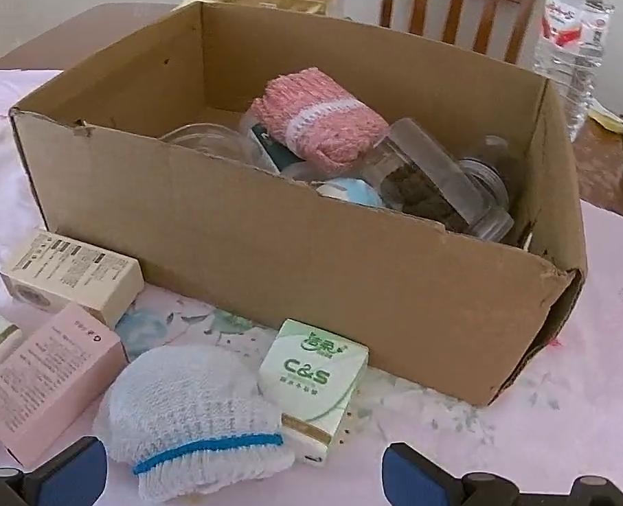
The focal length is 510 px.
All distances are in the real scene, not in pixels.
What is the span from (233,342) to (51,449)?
111mm

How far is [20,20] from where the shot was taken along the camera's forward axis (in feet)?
5.308

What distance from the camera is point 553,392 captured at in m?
0.266

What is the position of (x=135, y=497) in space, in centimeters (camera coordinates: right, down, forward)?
(-7.8, 10.9, 20.1)

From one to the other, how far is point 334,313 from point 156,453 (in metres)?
0.107

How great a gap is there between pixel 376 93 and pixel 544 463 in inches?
11.37

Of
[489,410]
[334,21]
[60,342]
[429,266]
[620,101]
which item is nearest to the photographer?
[429,266]

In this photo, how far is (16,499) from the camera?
68 millimetres

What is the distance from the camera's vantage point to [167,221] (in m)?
0.245

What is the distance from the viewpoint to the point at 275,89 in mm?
326

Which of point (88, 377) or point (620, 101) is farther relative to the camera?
point (620, 101)

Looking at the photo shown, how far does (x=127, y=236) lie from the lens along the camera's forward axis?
10.57 inches

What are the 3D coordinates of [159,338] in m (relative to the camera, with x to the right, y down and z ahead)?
(-0.083, 0.046, 0.268)

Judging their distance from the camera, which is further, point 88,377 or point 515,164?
point 515,164

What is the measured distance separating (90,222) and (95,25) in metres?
0.524

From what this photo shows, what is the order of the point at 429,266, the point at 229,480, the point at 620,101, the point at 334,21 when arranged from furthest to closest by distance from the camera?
the point at 620,101 → the point at 334,21 → the point at 429,266 → the point at 229,480

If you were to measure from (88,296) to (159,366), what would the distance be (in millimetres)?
79

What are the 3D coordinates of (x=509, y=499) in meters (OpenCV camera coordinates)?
(0.038, 0.043, 0.081)

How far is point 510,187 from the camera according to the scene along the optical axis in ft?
1.147

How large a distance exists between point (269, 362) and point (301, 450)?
46 millimetres

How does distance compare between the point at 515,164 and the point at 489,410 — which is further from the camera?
the point at 515,164

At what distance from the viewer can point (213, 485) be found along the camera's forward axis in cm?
18.0

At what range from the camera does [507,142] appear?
37.2 cm
